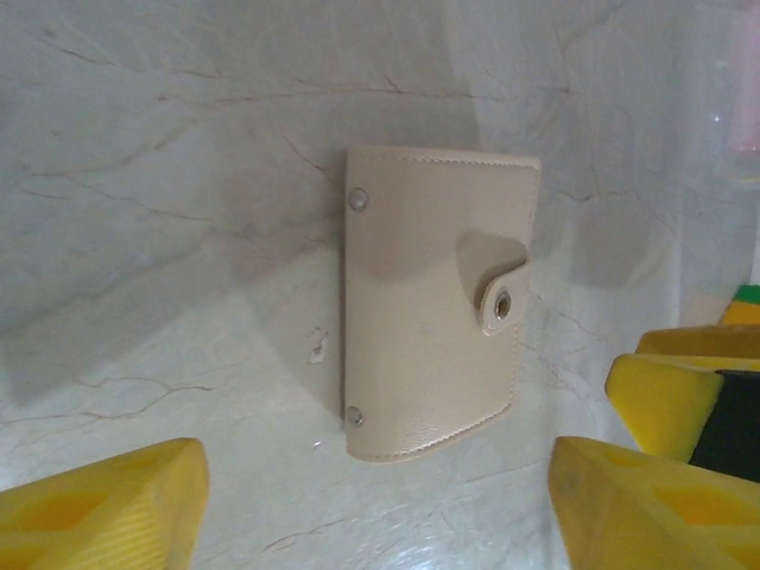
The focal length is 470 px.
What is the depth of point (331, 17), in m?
0.14
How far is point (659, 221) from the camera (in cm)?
28.2
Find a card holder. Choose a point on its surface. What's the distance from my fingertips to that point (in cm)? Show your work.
Where the fingertips would meet: at (377, 462), depth ≈ 9.3 cm
Card holder: at (439, 297), depth ≈ 15.2 cm
Forward = object depth - fingertip depth = 15.2 - 9.3 = 5.9 cm
Right of the fingertips ≈ 2.1 cm
Down from the fingertips ≈ -3.2 cm
Straight-line distance = sqrt(forward^2 + right^2 + down^2) = sqrt(5.9^2 + 2.1^2 + (-3.2)^2) = 7.0 cm
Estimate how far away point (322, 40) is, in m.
0.14
